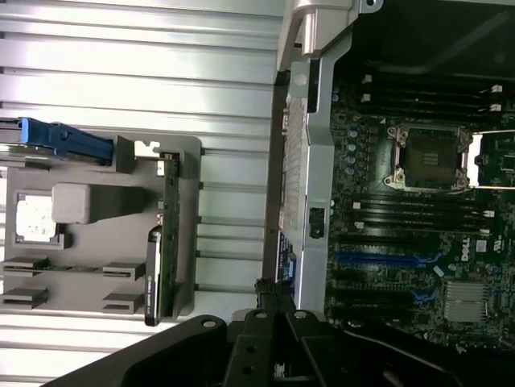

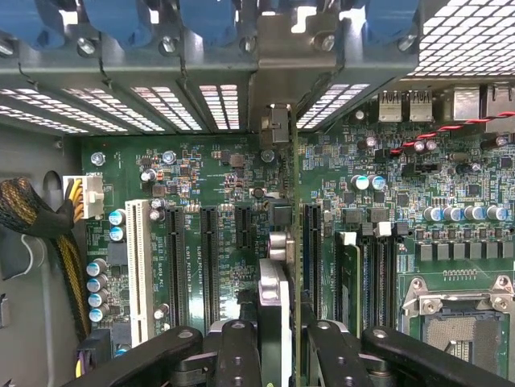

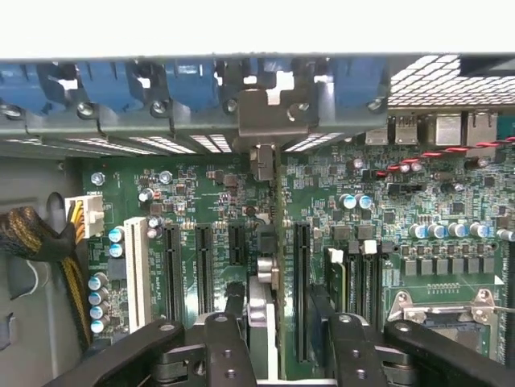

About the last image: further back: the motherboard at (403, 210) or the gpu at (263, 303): The motherboard.
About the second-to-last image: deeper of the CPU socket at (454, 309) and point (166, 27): The CPU socket at (454, 309).
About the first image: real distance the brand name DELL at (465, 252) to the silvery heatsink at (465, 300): 55 mm.
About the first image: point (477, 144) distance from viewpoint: 342 mm.
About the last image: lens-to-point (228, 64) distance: 82 mm.
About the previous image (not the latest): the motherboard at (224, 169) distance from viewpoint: 190 mm.
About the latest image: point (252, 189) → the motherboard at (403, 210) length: 98 mm.
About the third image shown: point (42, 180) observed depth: 168 mm.
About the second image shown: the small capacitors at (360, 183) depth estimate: 186 mm.
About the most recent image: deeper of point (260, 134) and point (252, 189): Point (252, 189).
